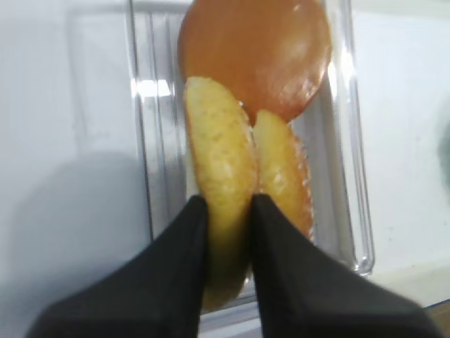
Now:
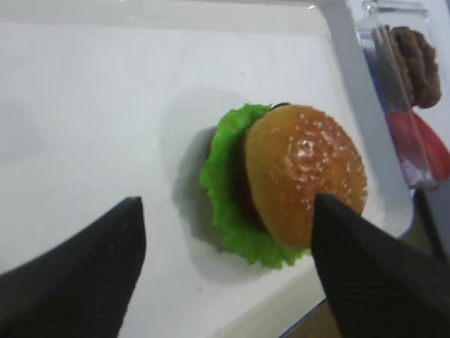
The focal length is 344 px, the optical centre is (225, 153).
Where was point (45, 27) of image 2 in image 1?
[391, 28]
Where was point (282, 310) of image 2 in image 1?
out of view
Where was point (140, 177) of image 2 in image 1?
[431, 134]
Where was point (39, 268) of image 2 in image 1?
on the gripper
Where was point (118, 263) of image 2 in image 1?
on the gripper
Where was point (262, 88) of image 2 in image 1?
out of view
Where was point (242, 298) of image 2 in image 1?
out of view
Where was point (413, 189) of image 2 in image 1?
out of view
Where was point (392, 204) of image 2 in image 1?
out of view
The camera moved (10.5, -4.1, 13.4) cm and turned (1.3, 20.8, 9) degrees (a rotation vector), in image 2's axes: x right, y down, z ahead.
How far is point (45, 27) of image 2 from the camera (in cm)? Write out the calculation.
In image 1: (391, 28)
Lens distortion: small
Corrected for the turn = (391, 28) rotated by (-1.3, -20.8, -9) degrees = (236, 34)
Parallax in x = 236 - 45 = 191 px
Pixels from centre = 236 - 225 = 11 px
Depth = (focal length × move right - pixels from centre × move ahead) / parallax = (344 × 10.5 - 11 × 13.4) / 191 = (3612 - 147.4) / 191 = 3464.6 / 191 = 18.1 cm
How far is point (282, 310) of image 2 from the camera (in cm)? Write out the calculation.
In image 1: out of view, so can't triangulate
Depth by eye ≈ 23.9 cm
